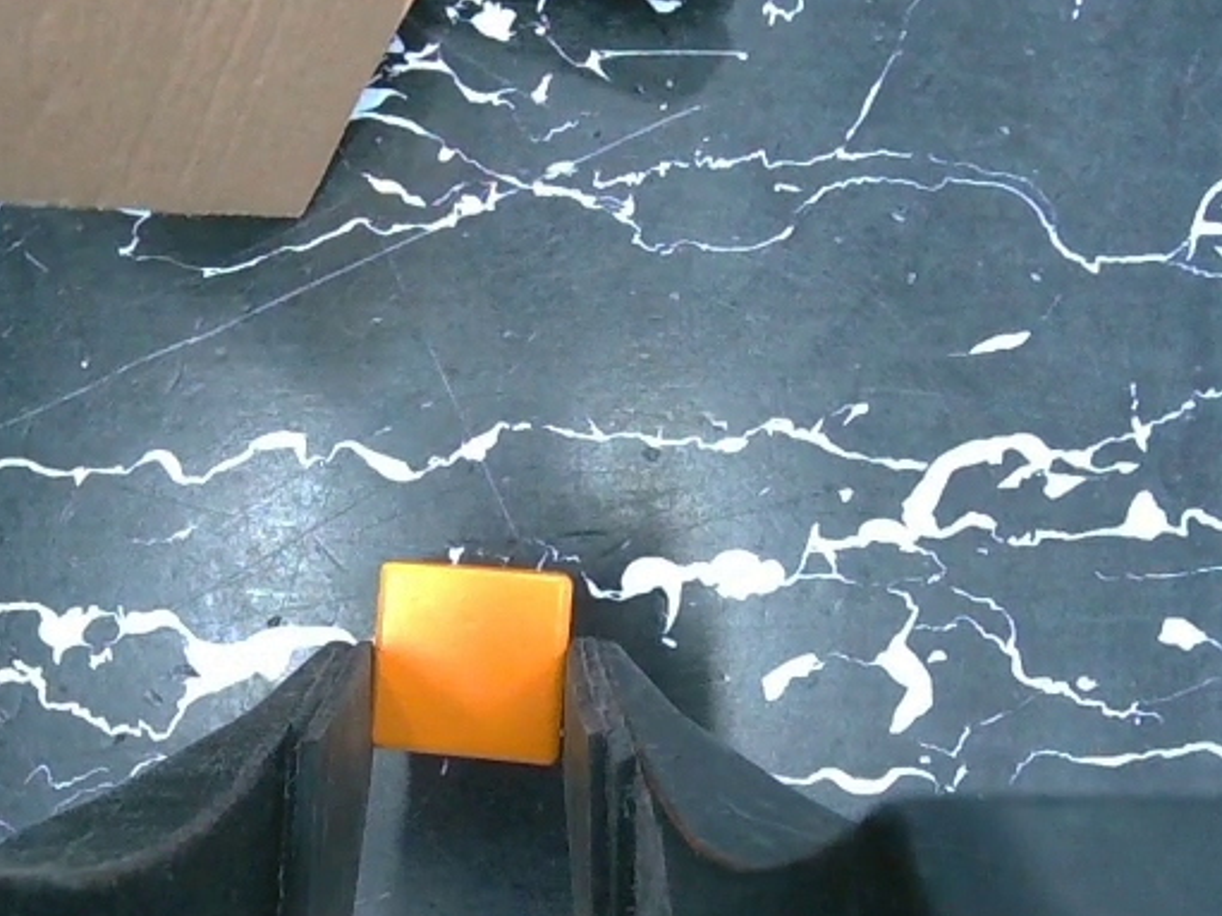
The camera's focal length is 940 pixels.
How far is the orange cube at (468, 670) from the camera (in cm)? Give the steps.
True span ≈ 2.8 cm
Edge pixels: (460, 756), (479, 565)
Span in pixels = √((479 - 460)² + (756 - 565)²) = 192 px
Depth = focal length · true span / span in pixels = 940 · 2.8 / 192 = 13.7 cm
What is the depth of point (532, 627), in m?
0.141
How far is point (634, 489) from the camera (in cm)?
16.8
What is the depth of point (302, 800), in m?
0.100
